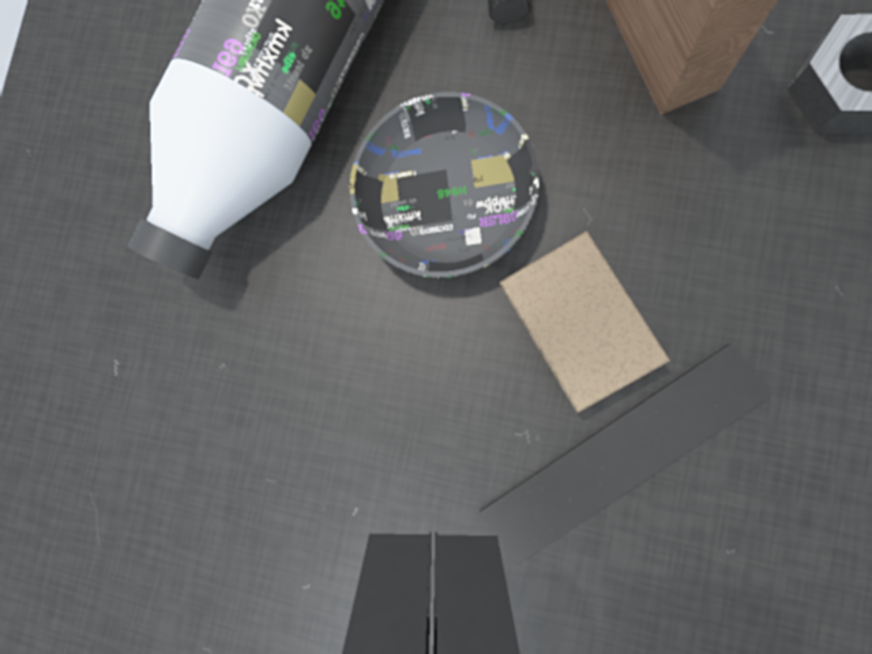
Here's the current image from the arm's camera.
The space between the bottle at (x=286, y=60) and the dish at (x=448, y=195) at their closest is 20 millimeters.
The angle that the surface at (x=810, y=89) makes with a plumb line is 0°.
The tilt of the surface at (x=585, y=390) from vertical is 90°.
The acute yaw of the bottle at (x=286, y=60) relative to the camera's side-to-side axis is 64°.
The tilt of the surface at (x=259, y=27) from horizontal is 21°.
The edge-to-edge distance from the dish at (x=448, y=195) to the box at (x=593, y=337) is 8 millimeters.
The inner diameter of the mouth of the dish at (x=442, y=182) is 75 millimeters.
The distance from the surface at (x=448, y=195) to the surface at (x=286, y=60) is 84 millimeters.
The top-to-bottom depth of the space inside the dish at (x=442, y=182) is 17 millimeters.
